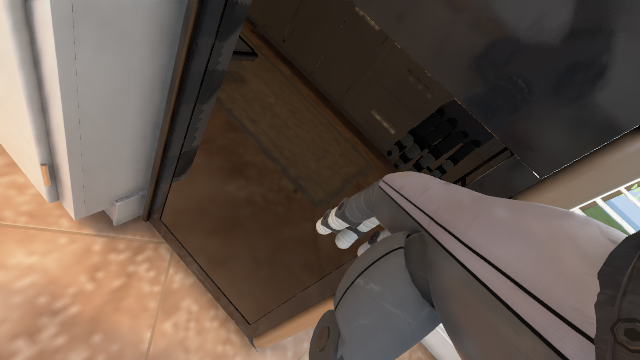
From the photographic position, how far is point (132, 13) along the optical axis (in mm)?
307

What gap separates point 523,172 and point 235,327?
0.69 metres

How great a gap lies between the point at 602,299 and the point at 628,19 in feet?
0.76

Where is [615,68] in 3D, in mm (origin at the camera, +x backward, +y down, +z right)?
(-167, -76, 201)

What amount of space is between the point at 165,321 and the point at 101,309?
0.13m

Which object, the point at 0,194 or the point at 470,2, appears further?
the point at 0,194

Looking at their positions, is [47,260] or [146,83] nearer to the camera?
[146,83]

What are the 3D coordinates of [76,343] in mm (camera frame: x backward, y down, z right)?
(-471, 315, -469)

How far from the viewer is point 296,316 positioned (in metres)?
0.47

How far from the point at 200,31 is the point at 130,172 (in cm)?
36.5

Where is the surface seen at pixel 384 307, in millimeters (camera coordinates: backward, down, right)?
(-70, 37, 19)

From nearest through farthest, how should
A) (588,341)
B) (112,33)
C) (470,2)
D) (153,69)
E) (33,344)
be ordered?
(588,341)
(470,2)
(112,33)
(153,69)
(33,344)

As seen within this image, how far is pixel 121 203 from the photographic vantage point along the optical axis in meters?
0.57

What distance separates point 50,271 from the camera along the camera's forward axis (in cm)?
51.0

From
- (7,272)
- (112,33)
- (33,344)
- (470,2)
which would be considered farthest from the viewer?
(7,272)

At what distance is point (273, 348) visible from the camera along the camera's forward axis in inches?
25.65

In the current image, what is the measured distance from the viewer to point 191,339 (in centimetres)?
57.0

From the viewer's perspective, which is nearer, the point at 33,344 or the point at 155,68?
the point at 155,68

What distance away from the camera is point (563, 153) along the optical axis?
196 mm

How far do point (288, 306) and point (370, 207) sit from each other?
0.41m

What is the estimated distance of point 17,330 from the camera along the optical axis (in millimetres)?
443

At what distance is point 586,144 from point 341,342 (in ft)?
0.78

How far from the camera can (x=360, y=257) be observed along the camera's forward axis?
8.4 cm
